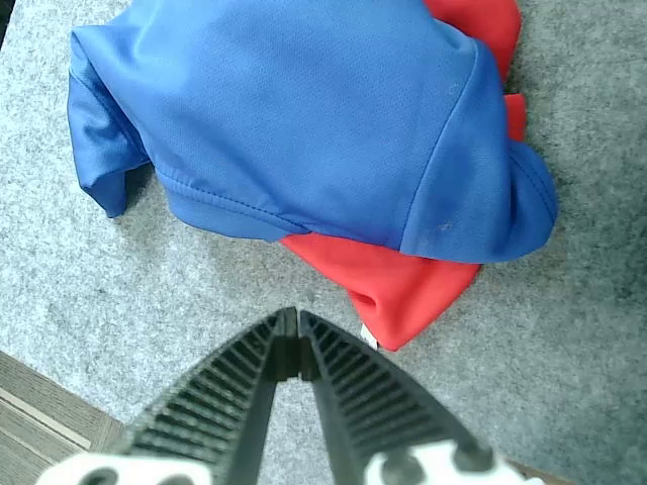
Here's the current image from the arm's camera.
Input: Work out how far the surface at (353, 244) is from the camera's viewpoint.
Output: 25.0 centimeters
Input: Out of the surface at (286, 431) and the surface at (566, 189), which is closer in?
Output: the surface at (566, 189)
Input: Which is the more distant of the surface at (457, 81) and the surface at (146, 186)?
Output: the surface at (146, 186)
Input: What depth does the camera see the surface at (150, 223) at?
Output: 31.9 centimeters
